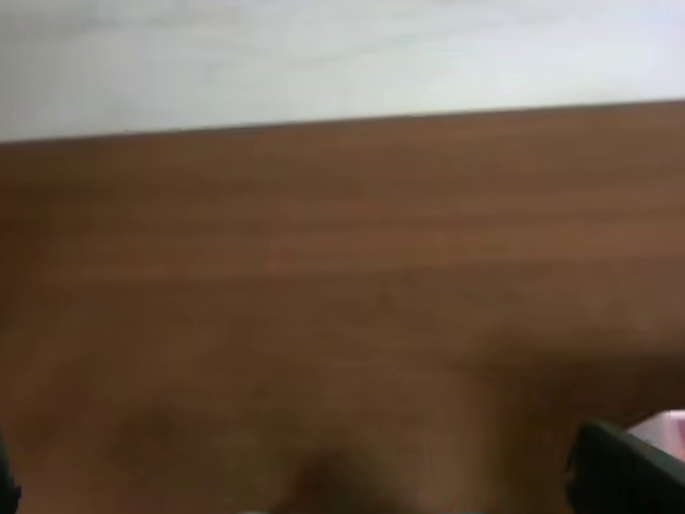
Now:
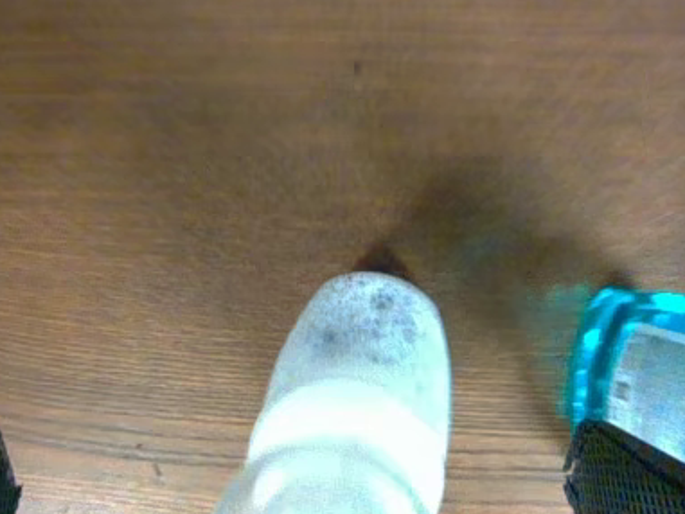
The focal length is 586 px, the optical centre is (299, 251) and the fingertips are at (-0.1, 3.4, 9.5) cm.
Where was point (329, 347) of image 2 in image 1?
out of view
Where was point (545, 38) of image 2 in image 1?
[367, 376]
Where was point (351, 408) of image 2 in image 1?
out of view
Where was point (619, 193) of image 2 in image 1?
[423, 469]
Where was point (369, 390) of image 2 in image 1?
out of view
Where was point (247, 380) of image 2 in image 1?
out of view
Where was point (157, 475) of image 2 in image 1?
out of view
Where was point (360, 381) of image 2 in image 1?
out of view
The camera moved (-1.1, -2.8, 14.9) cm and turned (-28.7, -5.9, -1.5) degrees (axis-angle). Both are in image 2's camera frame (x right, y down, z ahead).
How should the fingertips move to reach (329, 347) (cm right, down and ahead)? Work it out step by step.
In image 1: out of view, so can't triangulate
Estimated depth: about 14.5 cm
Right of the camera = (x - centre x) * depth / focal length = (329 - 299) * 14.5 / 586 = 0.7 cm
Down from the camera = (y - centre y) * depth / focal length = (347 - 251) * 14.5 / 586 = 2.4 cm
Offset = (right, down, depth) - fingertips = (0.7, 2.4, 14.5) - (-0.1, 3.4, 9.5) = (0.8, -1.0, 5.0) cm
Is that point where the fingertips would close? no
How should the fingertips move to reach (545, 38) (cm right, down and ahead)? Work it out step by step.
In image 1: (367, 376)
Lens distortion: small
Without the rotation = (367, 376) rotated by (28.7, 5.9, 1.5) degrees = (433, 78)
Shift in x = 433 - 545 = -112 px
Pixels from centre = 433 - 299 = 134 px
Depth = (focal length * move right - pixels from centre * move ahead) / shift = (586 * (-1.1) - 134 * 14.9) / (-112) = (-644.6 - 1996.6) / (-112) = -2641.2 / (-112) = 23.6 cm
Right of the camera = (x - centre x) * depth / focal length = (545 - 299) * 23.6 / 586 = 9.9 cm
Down from the camera = (y - centre y) * depth / focal length = (38 - 251) * 23.6 / 586 = -8.6 cm
Offset = (right, down, depth) - fingertips = (9.9, -8.6, 23.6) - (-0.1, 3.4, 9.5) = (10.0, -12.0, 14.1) cm
Is that point where the fingertips would close? no
